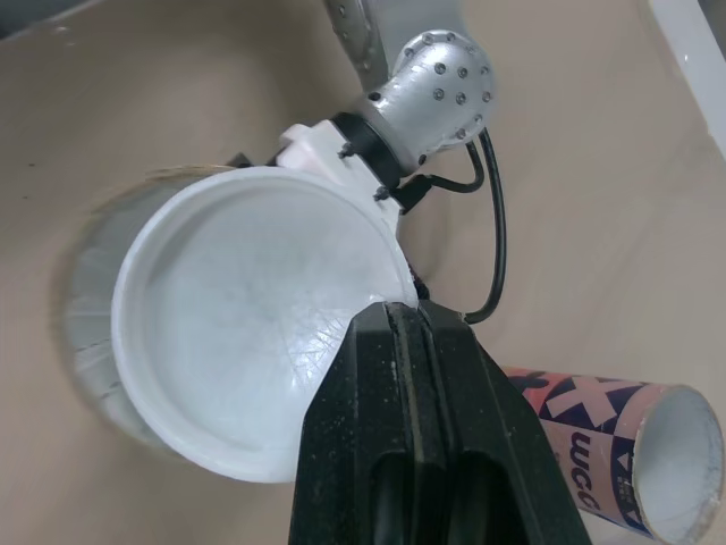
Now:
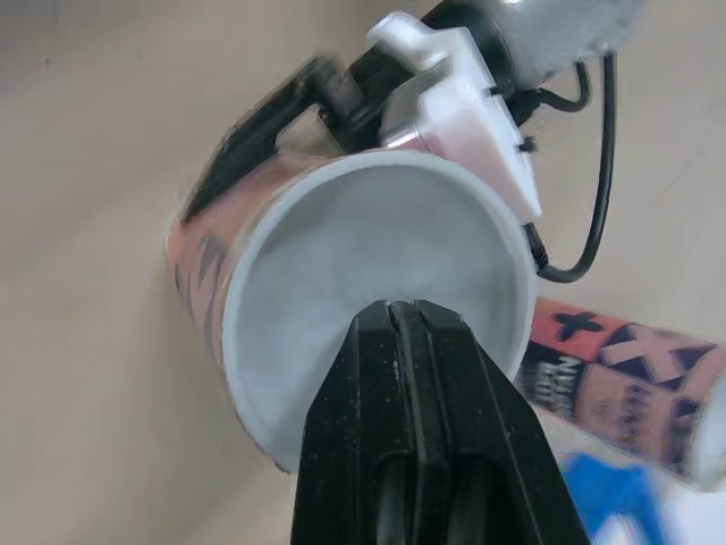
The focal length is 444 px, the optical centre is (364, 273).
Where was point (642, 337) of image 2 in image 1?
[581, 385]
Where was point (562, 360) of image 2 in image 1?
hidden
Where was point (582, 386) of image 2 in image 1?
hidden
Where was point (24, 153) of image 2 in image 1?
out of view
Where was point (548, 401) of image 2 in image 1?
hidden
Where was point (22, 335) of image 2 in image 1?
out of view
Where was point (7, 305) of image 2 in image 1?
out of view
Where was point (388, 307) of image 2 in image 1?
on the gripper
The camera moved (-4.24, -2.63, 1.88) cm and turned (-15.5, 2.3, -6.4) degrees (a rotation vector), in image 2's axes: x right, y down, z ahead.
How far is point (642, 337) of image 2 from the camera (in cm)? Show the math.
Same point in image 1: (581, 385)
Lens distortion: small
Without the rotation = (581, 385) rotated by (15.5, -2.3, 6.4) degrees = (545, 283)
Disparity in x = 545 - 642 = -97 px
Pixels from centre = 545 - 364 = 181 px
Depth = (focal length · move right - pixels from centre · move ahead) / disparity = (444 · (-4.24) - 181 · 1.88) / (-97) = (-1882.56 - 340.28) / (-97) = -2222.84 / (-97) = 22.9 cm
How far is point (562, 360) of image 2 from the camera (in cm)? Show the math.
Same point in image 1: hidden, so can't triangulate
Depth by eye ≈ 24.3 cm
